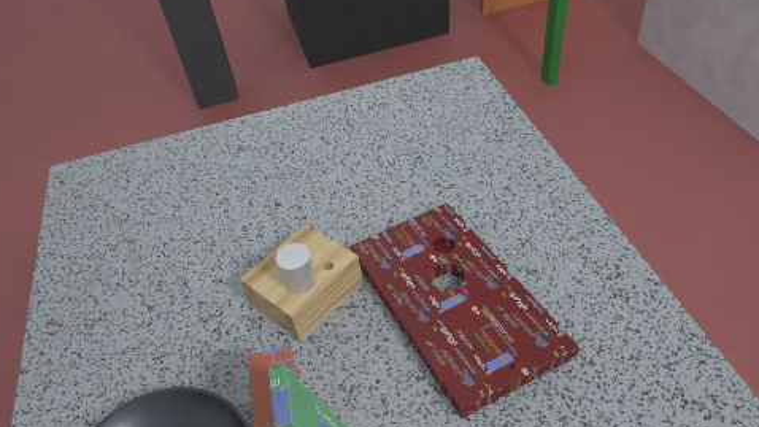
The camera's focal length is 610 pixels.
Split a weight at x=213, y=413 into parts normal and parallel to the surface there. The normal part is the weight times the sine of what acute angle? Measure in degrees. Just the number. 47
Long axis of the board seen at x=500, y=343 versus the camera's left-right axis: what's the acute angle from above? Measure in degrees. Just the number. 63
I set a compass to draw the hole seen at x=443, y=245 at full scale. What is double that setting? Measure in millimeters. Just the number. 21
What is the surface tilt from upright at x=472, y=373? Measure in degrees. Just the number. 90
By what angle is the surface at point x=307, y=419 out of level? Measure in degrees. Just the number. 75
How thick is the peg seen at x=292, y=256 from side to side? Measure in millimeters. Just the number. 30
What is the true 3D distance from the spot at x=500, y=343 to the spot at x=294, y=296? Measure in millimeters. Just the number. 182
